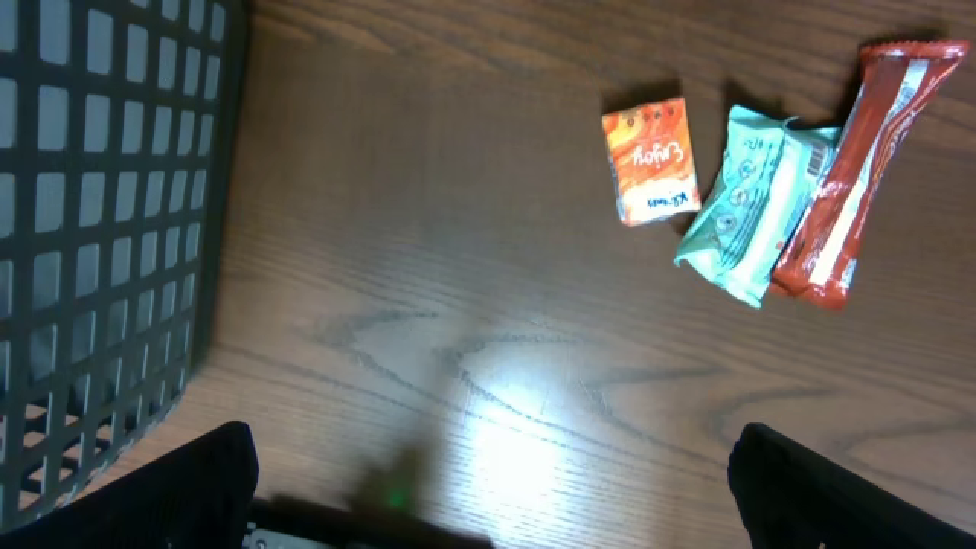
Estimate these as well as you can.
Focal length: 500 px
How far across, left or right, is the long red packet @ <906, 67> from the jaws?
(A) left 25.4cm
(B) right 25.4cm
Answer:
(B) right 25.4cm
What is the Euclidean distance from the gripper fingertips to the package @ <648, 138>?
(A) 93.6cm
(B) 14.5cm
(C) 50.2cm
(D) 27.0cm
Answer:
(D) 27.0cm
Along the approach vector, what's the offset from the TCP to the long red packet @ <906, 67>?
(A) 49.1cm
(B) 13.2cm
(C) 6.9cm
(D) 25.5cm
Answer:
(D) 25.5cm
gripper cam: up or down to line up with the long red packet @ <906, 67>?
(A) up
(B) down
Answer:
(A) up
